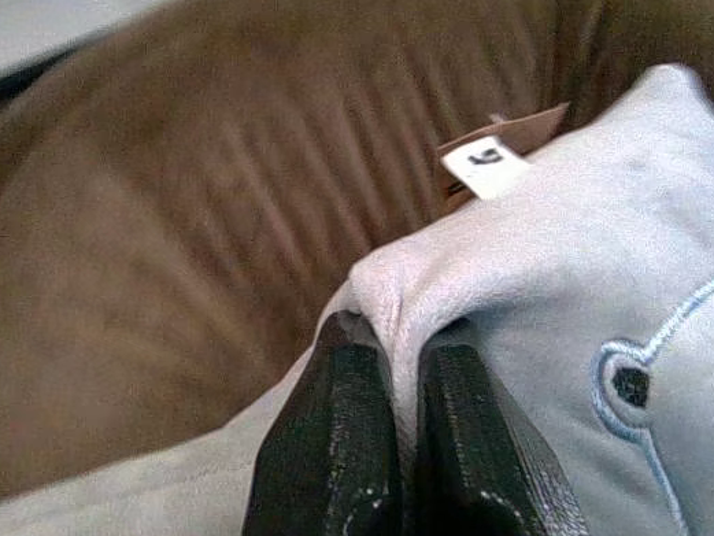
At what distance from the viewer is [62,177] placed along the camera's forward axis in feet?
1.445

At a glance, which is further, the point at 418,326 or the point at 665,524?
the point at 665,524

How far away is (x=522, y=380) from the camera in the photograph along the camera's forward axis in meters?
0.104

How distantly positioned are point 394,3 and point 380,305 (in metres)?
0.515

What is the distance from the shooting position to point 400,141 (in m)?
0.547

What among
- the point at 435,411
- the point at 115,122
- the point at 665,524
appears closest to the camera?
the point at 435,411

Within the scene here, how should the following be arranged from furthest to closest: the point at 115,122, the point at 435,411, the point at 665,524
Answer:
1. the point at 115,122
2. the point at 665,524
3. the point at 435,411

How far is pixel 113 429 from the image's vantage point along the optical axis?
406mm

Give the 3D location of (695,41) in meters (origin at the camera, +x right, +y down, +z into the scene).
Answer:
(0.291, -0.195, 0.486)

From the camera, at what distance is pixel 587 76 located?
0.533 meters

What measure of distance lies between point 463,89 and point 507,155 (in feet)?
1.377

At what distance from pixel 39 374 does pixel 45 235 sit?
10.7cm

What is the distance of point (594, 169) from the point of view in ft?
0.461

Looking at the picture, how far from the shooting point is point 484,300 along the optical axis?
0.092m

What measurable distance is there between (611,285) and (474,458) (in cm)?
6.5

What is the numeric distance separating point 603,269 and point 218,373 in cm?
43.2

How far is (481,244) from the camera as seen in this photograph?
0.335 ft

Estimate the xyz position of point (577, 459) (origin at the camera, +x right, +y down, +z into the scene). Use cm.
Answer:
(4.2, 3.7, 10.8)

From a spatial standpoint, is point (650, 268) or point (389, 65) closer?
point (650, 268)

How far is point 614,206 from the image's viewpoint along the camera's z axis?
0.417ft

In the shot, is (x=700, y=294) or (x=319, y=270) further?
(x=319, y=270)

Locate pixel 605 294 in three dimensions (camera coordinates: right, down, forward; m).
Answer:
(0.049, 0.005, 0.112)

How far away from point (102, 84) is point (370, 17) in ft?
0.830
